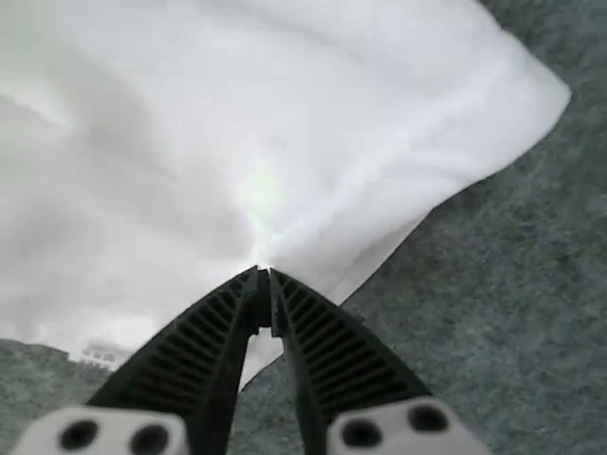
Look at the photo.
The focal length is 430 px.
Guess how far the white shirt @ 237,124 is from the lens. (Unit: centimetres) Roughly 12.2 centimeters.
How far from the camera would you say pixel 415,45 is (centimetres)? Pixel 415,45 sits about 11.1 centimeters away.
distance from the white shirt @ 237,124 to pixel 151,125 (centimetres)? Looks like 2.5 centimeters.
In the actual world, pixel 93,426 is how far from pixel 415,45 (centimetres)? My estimate is 11.0 centimeters.
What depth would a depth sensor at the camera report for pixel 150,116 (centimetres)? About 12.1 centimeters from the camera.
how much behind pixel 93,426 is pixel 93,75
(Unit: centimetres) Something like 4.3 centimeters.
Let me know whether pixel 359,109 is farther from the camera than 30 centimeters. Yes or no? No.
